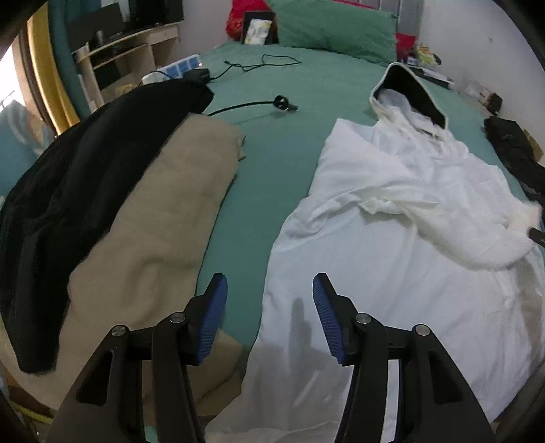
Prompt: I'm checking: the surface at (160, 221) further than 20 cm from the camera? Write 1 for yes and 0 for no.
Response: 0

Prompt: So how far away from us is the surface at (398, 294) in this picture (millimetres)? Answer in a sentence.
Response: From where the picture was taken, the surface at (398, 294) is about 141 mm away.

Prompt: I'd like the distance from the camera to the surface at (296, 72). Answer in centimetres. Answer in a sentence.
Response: Relative to the camera, the surface at (296, 72) sits at a depth of 46.7 cm.

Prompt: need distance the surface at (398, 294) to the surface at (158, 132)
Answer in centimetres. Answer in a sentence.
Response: In the real scene, the surface at (398, 294) and the surface at (158, 132) are separated by 24.3 cm, point to point.

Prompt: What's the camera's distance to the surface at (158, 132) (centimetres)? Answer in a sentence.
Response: The surface at (158, 132) is at a depth of 15.3 cm.

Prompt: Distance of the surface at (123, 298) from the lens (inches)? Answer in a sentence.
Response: The estimated depth of the surface at (123, 298) from the camera is 3.7 in.

